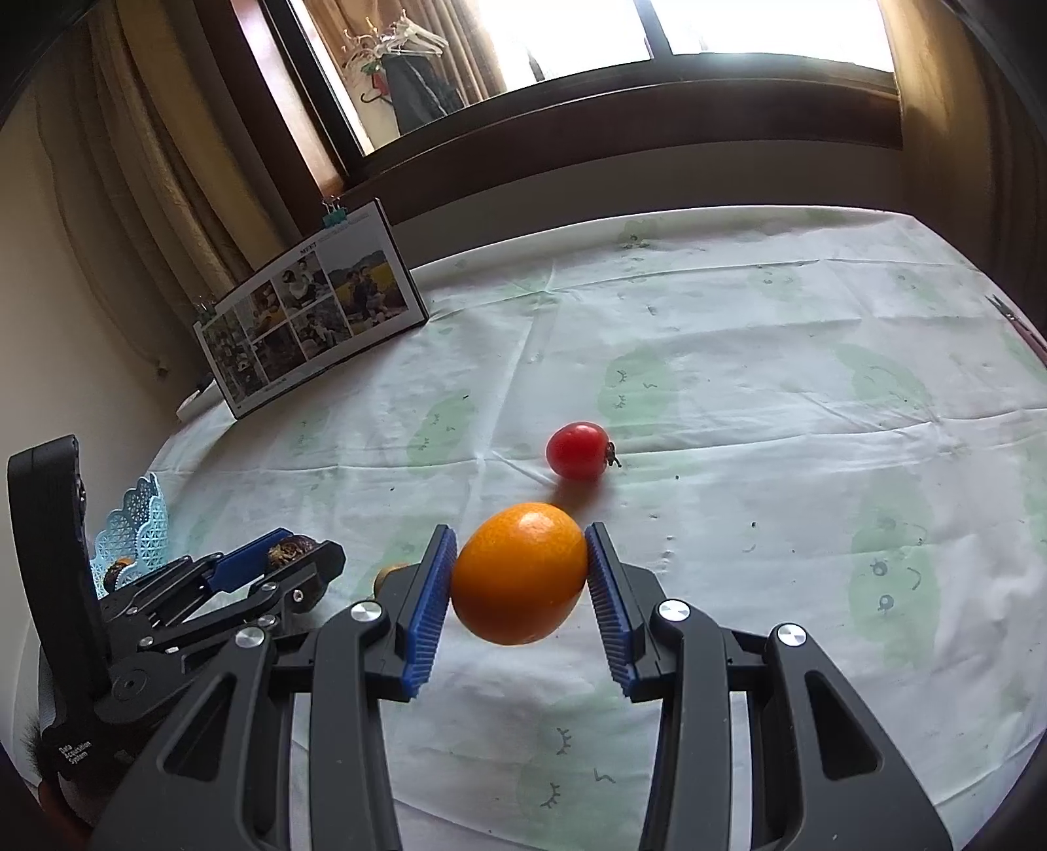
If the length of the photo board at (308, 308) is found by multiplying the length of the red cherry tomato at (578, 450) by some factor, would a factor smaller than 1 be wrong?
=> Yes.
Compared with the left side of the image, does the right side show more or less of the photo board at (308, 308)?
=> Less.
